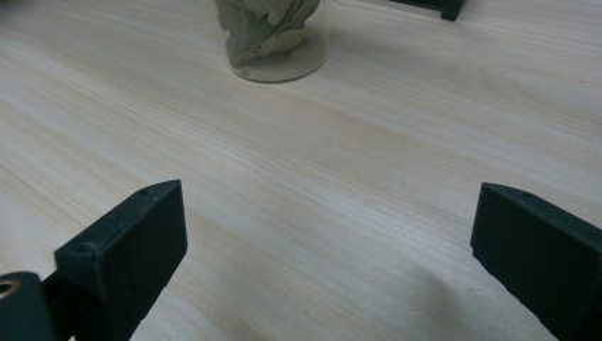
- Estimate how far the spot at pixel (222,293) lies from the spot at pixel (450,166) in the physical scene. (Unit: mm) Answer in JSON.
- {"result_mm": 108}
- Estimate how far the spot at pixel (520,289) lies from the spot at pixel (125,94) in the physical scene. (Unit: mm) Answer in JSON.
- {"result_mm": 200}
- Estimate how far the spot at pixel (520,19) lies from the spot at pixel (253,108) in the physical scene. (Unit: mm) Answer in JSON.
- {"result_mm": 188}
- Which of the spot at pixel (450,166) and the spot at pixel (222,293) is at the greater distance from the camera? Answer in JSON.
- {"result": "spot at pixel (450,166)"}
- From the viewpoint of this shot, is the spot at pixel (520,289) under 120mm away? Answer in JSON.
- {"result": true}
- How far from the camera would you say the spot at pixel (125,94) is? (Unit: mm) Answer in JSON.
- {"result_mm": 178}
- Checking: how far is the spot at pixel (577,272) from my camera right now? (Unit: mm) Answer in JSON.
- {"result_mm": 61}
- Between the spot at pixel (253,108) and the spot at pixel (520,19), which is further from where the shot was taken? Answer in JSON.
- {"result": "spot at pixel (520,19)"}
